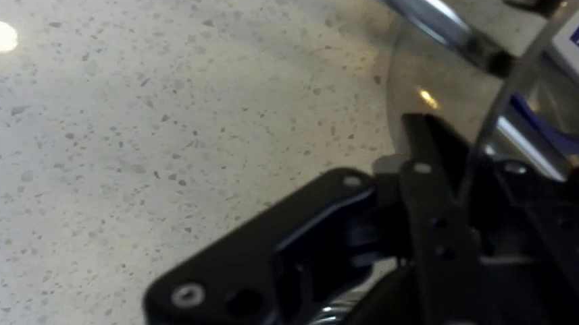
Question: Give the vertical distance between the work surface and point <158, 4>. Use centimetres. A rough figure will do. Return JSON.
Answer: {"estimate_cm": 0}

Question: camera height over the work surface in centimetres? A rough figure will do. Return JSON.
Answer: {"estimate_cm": 20}

